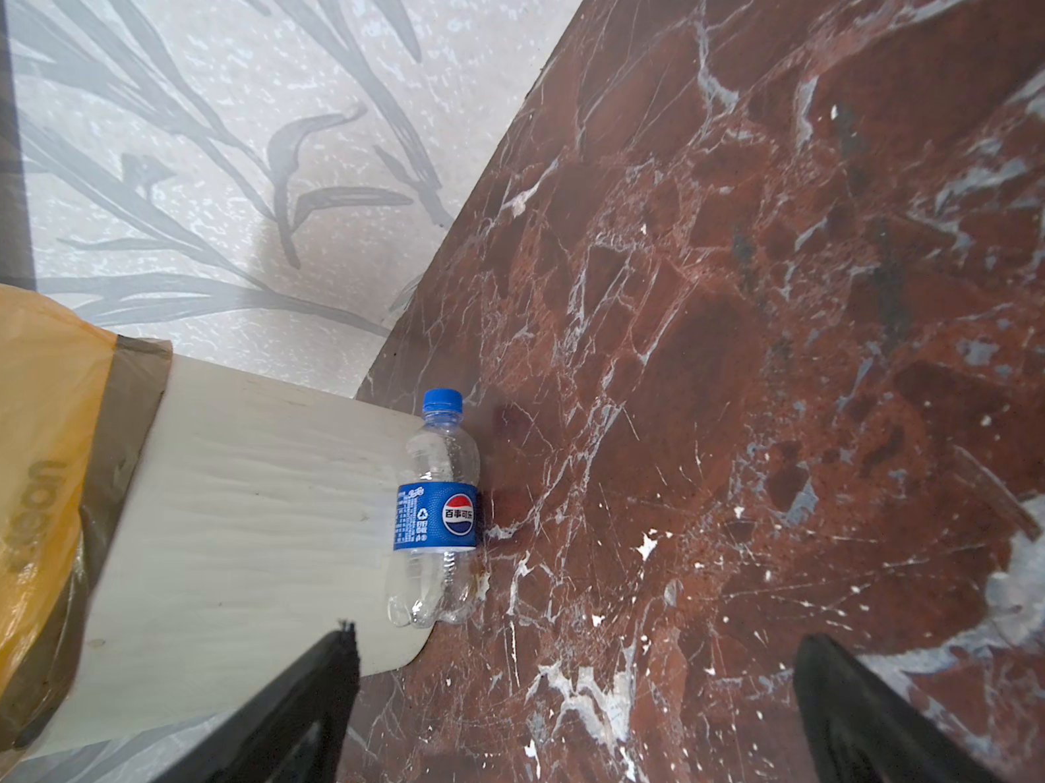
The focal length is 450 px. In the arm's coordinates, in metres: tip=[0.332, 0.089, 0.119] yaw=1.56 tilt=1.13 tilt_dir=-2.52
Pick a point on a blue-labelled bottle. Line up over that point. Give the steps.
Blue-labelled bottle: pixel (436, 509)
Where the gripper would land: (803, 618)
Error right in the image ≈ -0.215 m
Error up in the image ≈ 0.054 m
Image right, in the arm's axes = (cos(yaw), sin(yaw)) = (cos(1.56), sin(1.56)) = (0.011, 1.000)
Image up, in the arm's axes = (-sin(yaw), cos(yaw)) = (-1.000, 0.011)
Move = error right * image right + error up * image up = -0.215 * (0.011, 1.000) + 0.054 * (-1.000, 0.011) = (-0.056, -0.214) m
Target = tip + move = (0.332, 0.089) + (-0.056, -0.214) = (0.276, -0.125) m
Length of the move = sqrt((-0.056)^2 + (-0.214)^2) = 0.221 m
Lined up before moving (within 0.02 m)? 0.221 >= 0.02, so no
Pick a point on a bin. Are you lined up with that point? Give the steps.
Bin: pixel (247, 493)
Where the gripper would land: (803, 618)
Error right in the image ≈ -0.260 m
Error up in the image ≈ 0.060 m
Image right, in the arm's axes = (cos(yaw), sin(yaw)) = (cos(1.56), sin(1.56)) = (0.011, 1.000)
Image up, in the arm's axes = (-sin(yaw), cos(yaw)) = (-1.000, 0.011)
Move = error right * image right + error up * image up = -0.260 * (0.011, 1.000) + 0.060 * (-1.000, 0.011) = (-0.063, -0.259) m
Target = tip + move = (0.332, 0.089) + (-0.063, -0.259) = (0.269, -0.170) m
Length of the move = sqrt((-0.063)^2 + (-0.259)^2) = 0.267 m
Lined up (within 0.02 m)? 0.267 >= 0.02, so no
